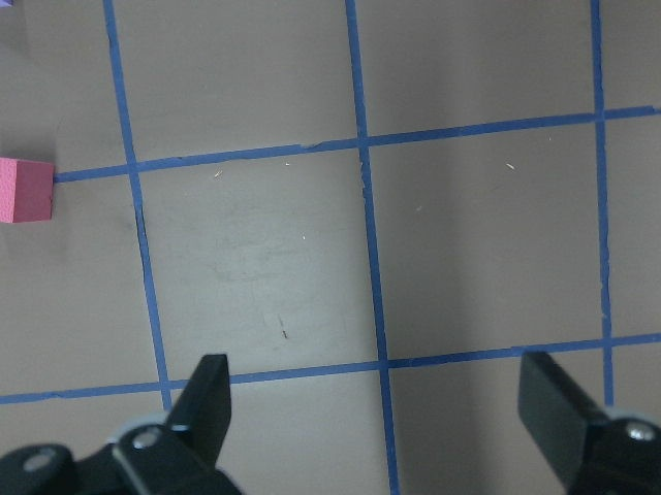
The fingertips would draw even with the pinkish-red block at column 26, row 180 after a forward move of 31 cm.
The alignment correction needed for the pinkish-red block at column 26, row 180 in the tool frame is 32 cm left and 4 cm up.
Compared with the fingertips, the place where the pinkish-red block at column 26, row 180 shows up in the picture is higher.
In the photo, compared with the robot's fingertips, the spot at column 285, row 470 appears lower.
